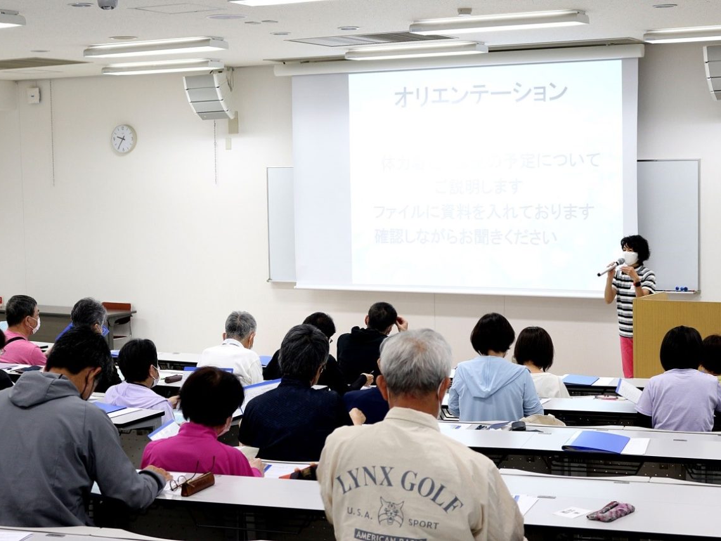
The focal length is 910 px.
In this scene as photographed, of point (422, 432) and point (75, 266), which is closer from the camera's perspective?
point (422, 432)

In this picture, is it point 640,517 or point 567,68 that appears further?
point 567,68

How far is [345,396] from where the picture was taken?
392 centimetres

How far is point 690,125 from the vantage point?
7.61m

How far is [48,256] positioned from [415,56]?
16.9ft

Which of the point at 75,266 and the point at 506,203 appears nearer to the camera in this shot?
the point at 506,203

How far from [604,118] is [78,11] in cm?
435

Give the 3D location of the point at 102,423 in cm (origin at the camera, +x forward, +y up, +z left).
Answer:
(286, -48, 81)

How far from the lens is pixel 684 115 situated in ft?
25.0

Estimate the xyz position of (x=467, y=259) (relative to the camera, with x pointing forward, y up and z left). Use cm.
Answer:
(841, 11, -98)

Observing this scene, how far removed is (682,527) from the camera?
2.62 meters

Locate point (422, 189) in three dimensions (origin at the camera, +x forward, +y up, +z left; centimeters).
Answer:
(852, 76, -57)

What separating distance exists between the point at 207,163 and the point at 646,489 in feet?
23.7

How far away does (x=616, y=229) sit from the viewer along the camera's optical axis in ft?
25.6

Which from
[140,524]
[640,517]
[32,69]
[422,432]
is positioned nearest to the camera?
[422,432]

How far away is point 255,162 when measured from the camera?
9370 mm

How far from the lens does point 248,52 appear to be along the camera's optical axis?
818 cm

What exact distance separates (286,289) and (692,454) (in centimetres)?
617

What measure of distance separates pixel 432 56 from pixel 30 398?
595cm

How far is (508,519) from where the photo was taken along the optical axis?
206 cm

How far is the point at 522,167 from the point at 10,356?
455 cm

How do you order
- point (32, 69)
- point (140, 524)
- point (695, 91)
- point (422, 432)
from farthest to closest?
point (32, 69) > point (695, 91) > point (140, 524) > point (422, 432)

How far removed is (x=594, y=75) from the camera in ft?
25.5
